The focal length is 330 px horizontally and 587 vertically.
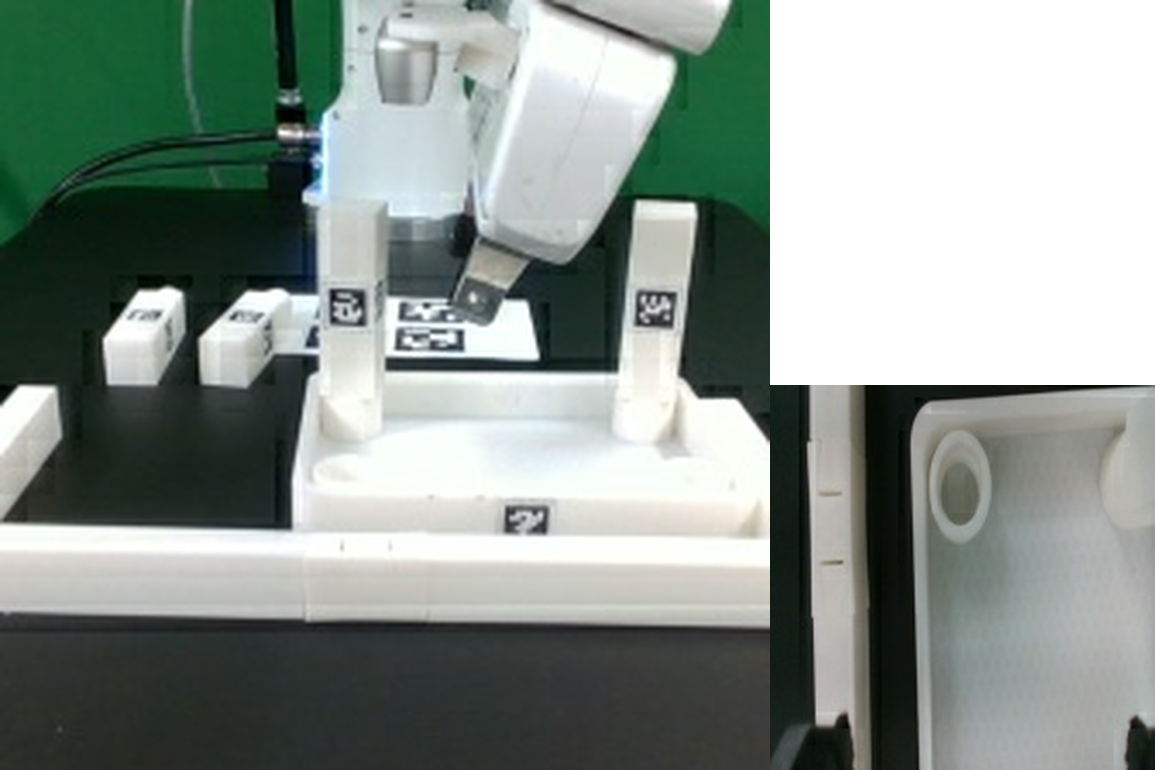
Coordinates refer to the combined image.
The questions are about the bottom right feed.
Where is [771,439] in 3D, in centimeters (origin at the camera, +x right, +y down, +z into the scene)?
(-11.4, -4.6, 19.7)

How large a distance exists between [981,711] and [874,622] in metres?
0.072

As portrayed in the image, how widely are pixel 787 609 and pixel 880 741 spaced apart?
71 mm

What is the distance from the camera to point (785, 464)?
0.197m

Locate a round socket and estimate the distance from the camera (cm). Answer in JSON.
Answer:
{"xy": [961, 489], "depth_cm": 19.8}

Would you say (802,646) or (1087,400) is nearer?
(1087,400)

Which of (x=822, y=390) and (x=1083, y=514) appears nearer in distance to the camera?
(x=822, y=390)

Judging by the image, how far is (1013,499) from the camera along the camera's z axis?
7.87 inches

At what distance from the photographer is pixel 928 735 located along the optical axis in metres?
0.171

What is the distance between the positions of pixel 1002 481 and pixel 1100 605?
0.074 m

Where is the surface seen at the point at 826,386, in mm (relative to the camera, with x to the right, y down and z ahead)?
(-70, -55, 170)

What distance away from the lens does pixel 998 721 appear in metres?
0.200

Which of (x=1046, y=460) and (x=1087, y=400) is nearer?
(x=1087, y=400)

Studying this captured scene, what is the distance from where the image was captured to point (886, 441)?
20.0 centimetres

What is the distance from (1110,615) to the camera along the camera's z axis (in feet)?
0.662

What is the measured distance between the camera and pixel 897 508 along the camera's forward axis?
0.200 m

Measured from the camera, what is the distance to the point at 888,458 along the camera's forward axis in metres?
0.200

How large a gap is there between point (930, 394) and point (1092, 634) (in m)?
0.130
